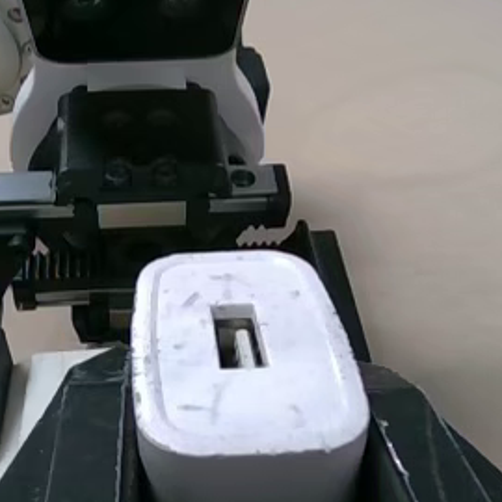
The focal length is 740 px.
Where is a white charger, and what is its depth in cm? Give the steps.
Position in the image: (253, 413)
Endpoints: (153, 491), (354, 476)
Span in the image = sqrt((354 - 153)**2 + (491 - 476)**2) = 202 px
Real span ~ 1.9 cm
Depth = focal length * real span / span in the image = 740 * 1.9 / 202 = 7.0 cm
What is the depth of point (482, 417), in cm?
19.8
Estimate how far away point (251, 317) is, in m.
0.08
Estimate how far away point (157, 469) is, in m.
0.07
